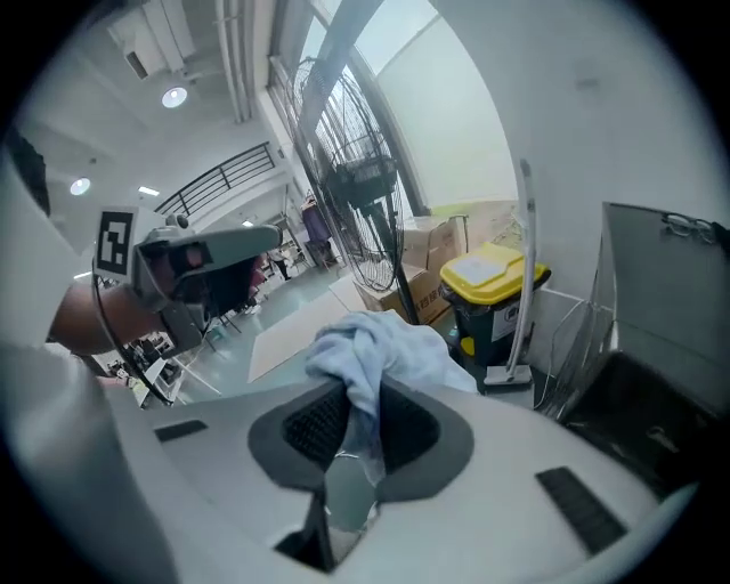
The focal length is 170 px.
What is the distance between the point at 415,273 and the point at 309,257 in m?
4.031

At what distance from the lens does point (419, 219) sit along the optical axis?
48.21 inches

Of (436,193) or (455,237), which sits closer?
(455,237)

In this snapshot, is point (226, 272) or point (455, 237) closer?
point (226, 272)

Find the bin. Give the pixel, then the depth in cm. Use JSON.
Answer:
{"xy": [491, 275], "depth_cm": 59.1}

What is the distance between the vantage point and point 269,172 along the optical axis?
10.909 feet

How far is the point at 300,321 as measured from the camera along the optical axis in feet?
6.959

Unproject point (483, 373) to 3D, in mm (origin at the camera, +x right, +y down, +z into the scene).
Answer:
(640, 459, 760)

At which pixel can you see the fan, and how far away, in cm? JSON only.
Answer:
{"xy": [365, 188], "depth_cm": 51.1}

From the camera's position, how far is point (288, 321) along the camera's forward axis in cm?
225.8

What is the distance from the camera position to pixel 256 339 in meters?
2.175

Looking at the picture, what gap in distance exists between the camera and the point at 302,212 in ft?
9.022

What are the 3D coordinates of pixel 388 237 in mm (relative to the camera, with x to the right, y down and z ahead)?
(89, -187, 613)

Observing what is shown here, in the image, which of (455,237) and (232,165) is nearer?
(455,237)

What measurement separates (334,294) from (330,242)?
156.2 cm

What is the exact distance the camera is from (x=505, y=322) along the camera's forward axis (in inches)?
23.76

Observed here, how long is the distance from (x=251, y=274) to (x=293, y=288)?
3627mm

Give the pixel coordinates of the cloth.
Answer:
[382, 348]

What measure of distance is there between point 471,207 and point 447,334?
2.979 feet

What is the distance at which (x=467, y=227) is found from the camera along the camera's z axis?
3.139ft
